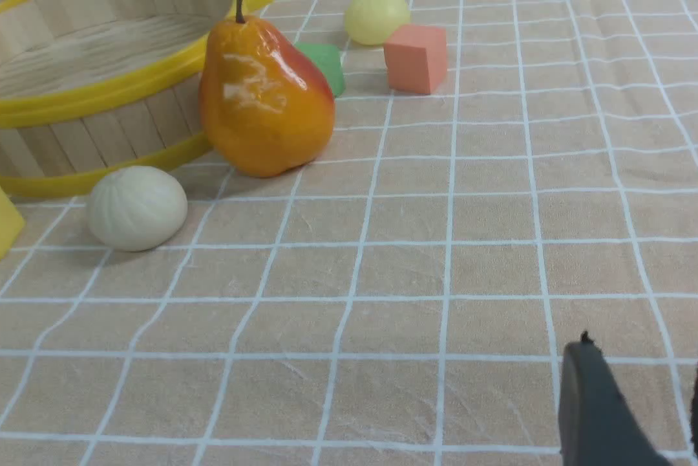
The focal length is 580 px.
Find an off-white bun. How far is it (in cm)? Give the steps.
Position in the image: (137, 206)
Edges: (137, 166), (137, 251)
Apparent size = 251 - 166 = 85 px
Physical size ≈ 4.9 cm
Depth = focal length * physical size / apparent size = 580 * 4.9 / 85 = 33.4 cm
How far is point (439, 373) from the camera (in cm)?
26.3
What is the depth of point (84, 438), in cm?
25.6
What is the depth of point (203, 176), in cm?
39.4
